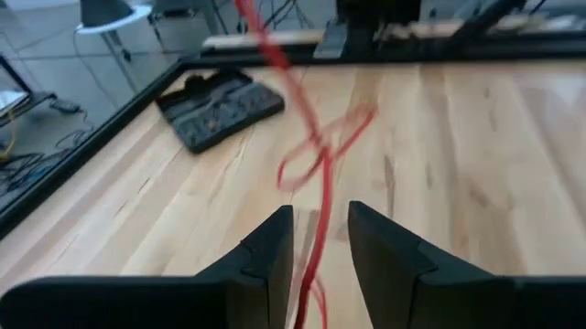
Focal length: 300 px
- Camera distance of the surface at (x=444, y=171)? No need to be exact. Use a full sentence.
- The camera is separated from the surface at (x=444, y=171) by 31 cm.
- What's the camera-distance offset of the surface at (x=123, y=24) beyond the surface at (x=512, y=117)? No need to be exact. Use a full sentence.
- Relative to the camera, the surface at (x=123, y=24) is deeper than the surface at (x=512, y=117) by 113 cm.
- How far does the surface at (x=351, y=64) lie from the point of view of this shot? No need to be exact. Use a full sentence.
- The surface at (x=351, y=64) sits 52 cm from the camera.
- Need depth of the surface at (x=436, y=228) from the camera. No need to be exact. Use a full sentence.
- From the look of it, the surface at (x=436, y=228) is 27 cm from the camera.
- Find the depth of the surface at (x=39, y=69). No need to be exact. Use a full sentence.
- The distance from the camera to the surface at (x=39, y=69) comes out to 310 cm.
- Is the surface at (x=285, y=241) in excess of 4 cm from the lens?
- yes
